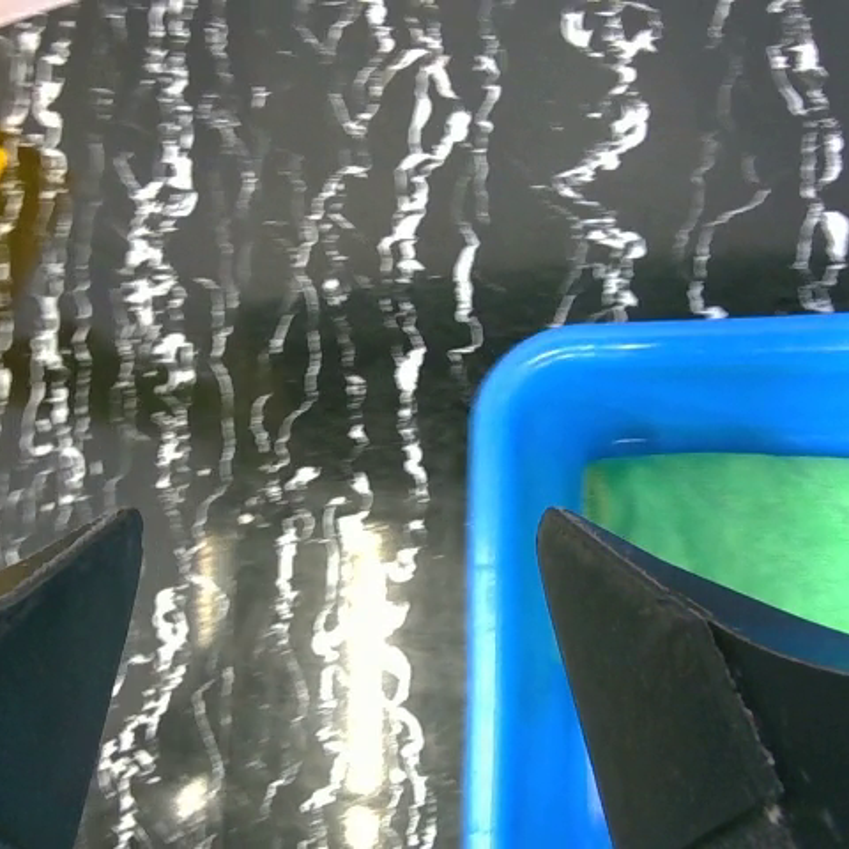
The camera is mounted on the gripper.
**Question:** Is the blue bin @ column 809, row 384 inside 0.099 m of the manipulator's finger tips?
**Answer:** no

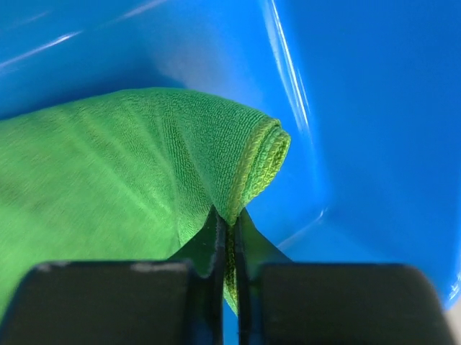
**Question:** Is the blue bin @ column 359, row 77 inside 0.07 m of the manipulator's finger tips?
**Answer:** no

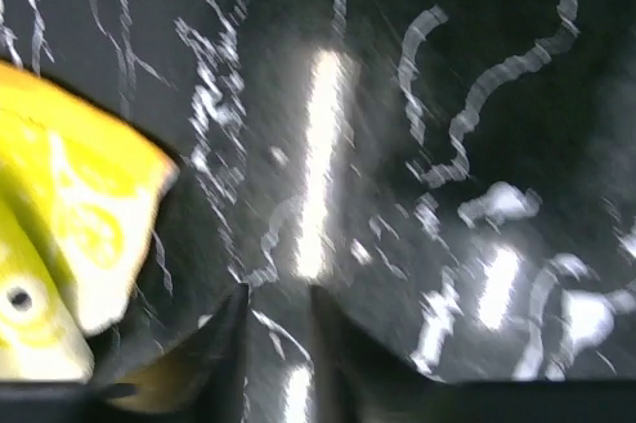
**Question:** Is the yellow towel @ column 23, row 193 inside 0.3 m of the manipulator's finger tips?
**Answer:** yes

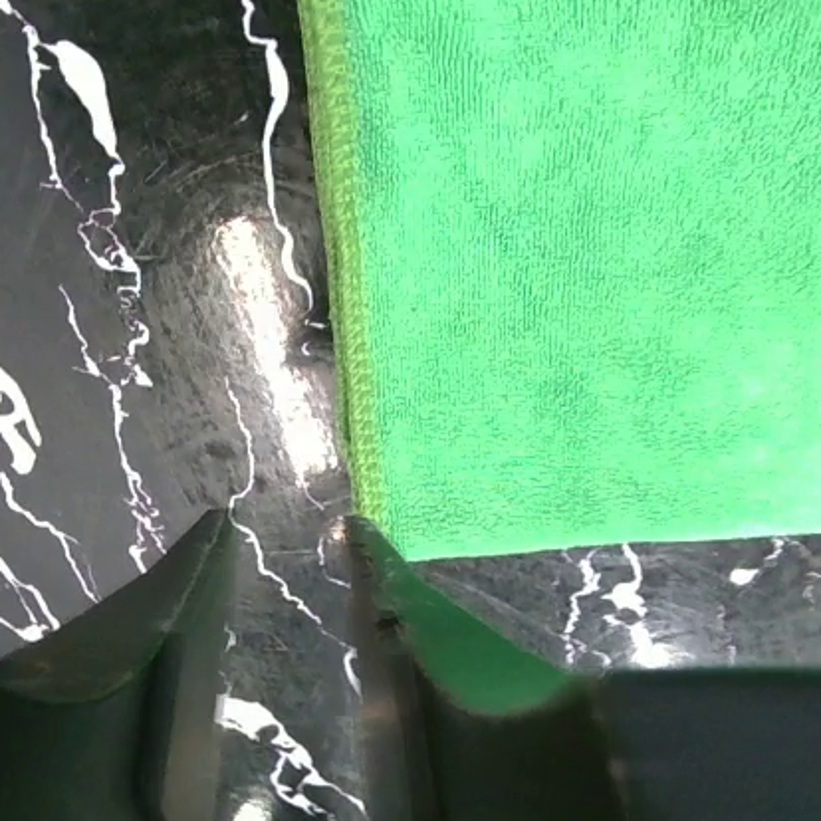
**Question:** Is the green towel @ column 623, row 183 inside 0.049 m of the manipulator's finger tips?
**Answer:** no

